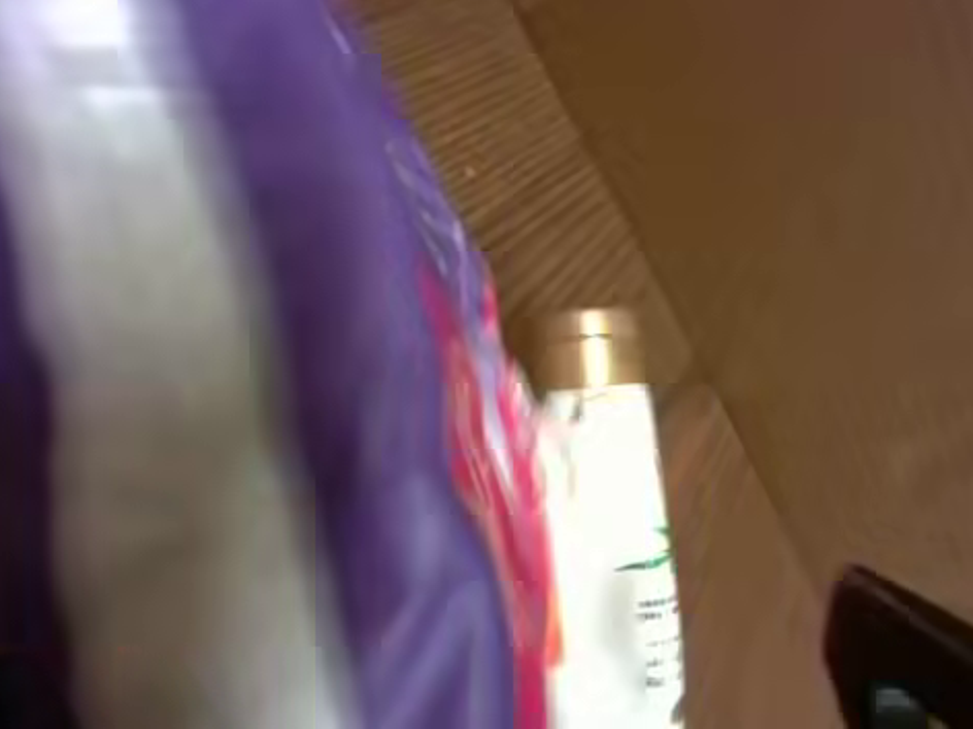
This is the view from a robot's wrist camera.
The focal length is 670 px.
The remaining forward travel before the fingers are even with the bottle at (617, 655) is 8.6 centimeters.
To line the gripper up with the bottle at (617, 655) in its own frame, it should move 3.5 centimeters right and 10.9 centimeters down.
